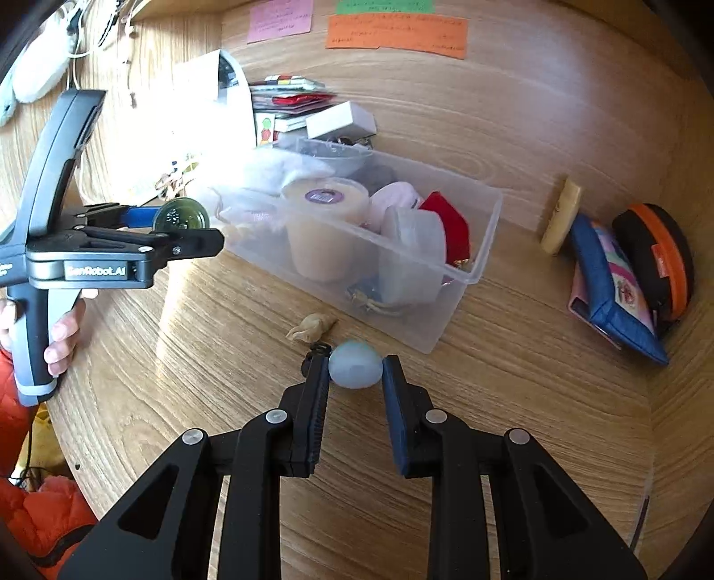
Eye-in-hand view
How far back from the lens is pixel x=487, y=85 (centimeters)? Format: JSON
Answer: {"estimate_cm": 24.1}
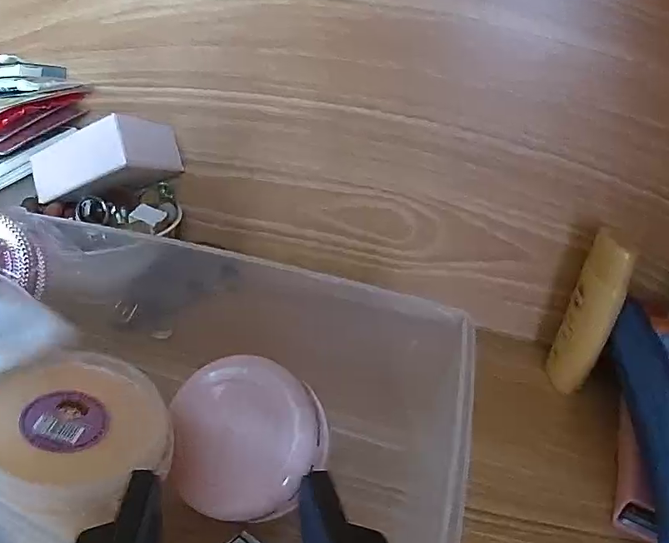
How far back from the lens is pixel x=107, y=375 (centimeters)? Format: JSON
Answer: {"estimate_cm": 15.9}
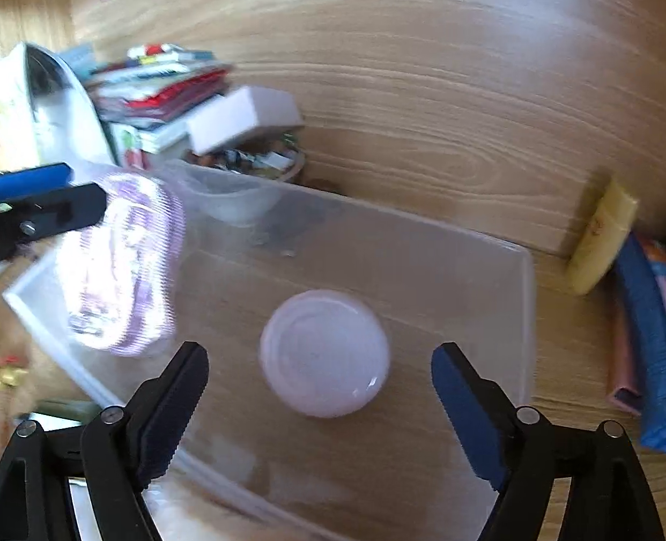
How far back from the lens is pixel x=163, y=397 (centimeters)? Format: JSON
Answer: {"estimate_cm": 7.6}
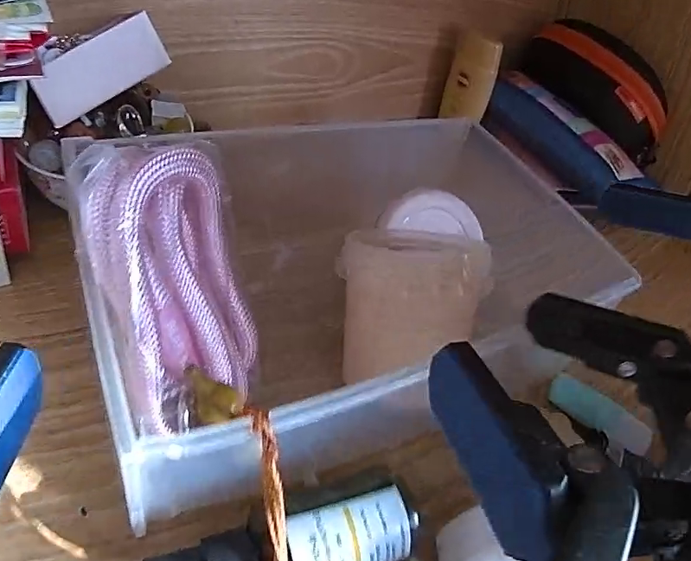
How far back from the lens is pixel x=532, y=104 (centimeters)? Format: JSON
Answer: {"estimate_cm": 42.9}
